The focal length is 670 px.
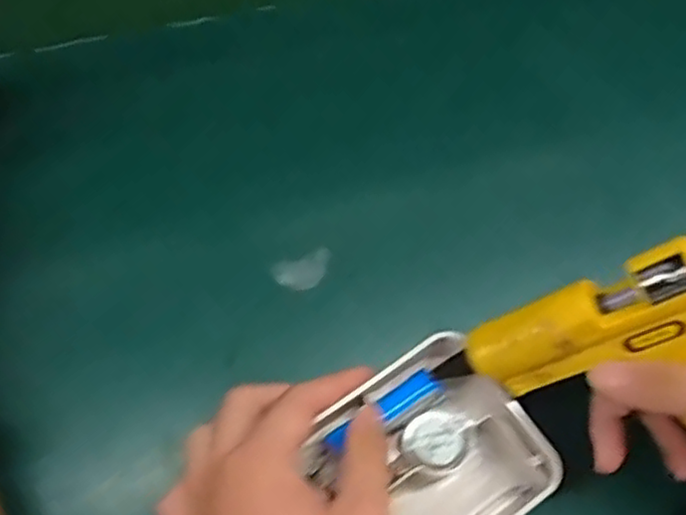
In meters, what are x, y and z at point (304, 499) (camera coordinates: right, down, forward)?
(-0.017, 0.108, 0.298)

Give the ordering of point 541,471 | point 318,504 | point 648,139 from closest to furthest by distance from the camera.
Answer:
point 318,504 → point 541,471 → point 648,139

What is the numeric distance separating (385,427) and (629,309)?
13.9 centimetres

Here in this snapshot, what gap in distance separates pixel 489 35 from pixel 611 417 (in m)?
0.296

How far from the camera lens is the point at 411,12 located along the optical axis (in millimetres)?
509

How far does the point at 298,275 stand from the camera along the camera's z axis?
41.2 centimetres

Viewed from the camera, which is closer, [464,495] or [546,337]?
[546,337]

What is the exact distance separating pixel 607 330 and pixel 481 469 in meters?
0.124

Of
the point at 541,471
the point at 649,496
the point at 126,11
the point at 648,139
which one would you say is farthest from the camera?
the point at 126,11

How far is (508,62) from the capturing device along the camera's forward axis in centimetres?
50.4

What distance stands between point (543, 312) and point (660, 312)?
5.2 cm

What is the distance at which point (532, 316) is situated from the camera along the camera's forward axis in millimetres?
325

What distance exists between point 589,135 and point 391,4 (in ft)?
0.590

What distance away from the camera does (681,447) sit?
340 mm

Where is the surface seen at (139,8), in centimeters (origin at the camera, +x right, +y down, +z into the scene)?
(-19.2, -23.6, 63.3)

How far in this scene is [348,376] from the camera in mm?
354

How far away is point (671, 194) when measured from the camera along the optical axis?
49.8 cm

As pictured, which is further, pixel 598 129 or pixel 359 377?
pixel 598 129

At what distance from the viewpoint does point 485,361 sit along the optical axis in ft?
1.094

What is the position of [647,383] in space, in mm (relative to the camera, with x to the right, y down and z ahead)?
(139, 57, 305)

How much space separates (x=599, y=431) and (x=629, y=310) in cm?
7.6

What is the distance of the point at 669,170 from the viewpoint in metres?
0.494

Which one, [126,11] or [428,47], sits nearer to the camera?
[428,47]
